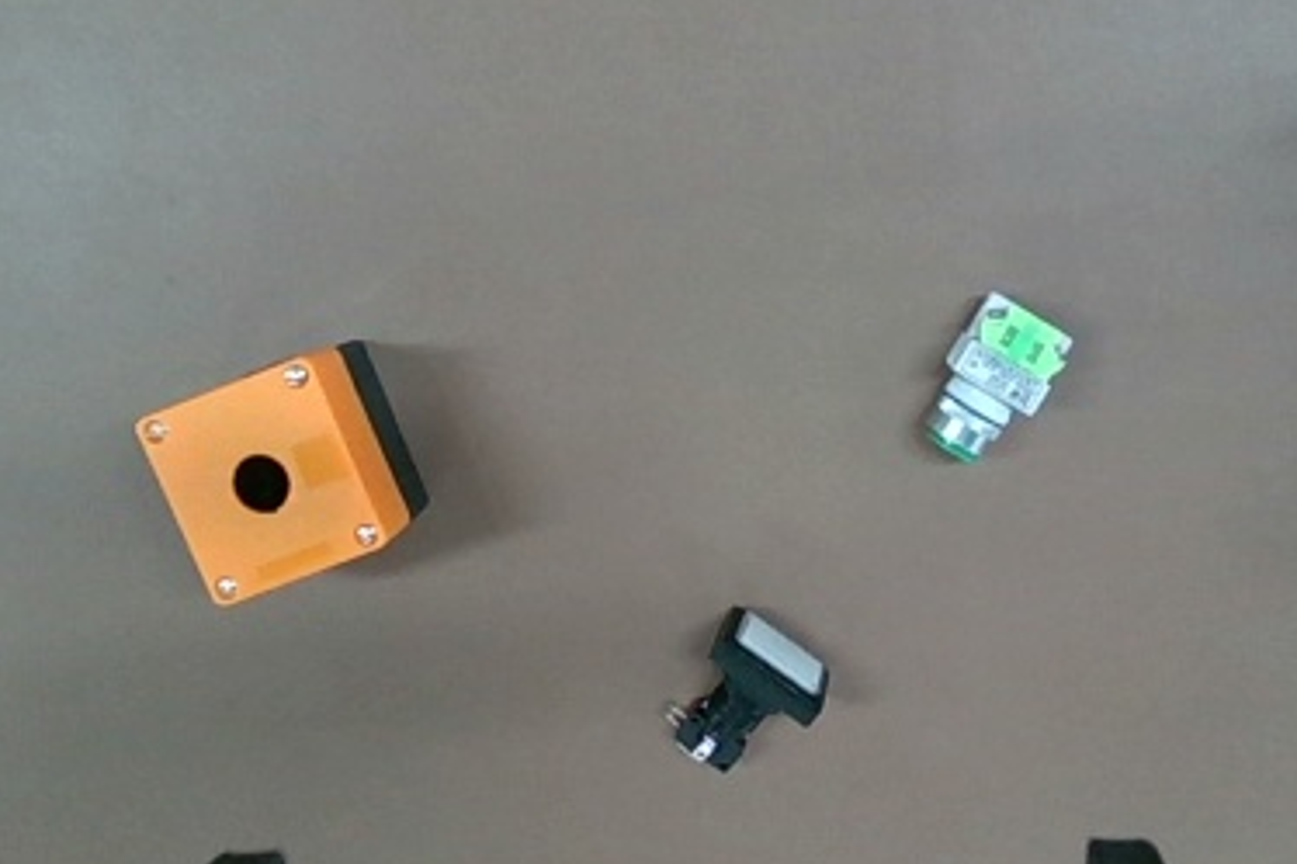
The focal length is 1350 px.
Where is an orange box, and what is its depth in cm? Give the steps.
Position in the image: (289, 477)
Edge pixels: (177, 516), (396, 429)
Apparent span = sqrt((396 - 177)**2 + (516 - 429)**2) = 236 px
Physical span ~ 8.7 cm
Depth = focal length * physical span / apparent span = 1350 * 8.7 / 236 = 49.8 cm
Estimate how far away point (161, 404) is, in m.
0.558
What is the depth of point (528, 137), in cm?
54.1
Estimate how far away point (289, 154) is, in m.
0.542
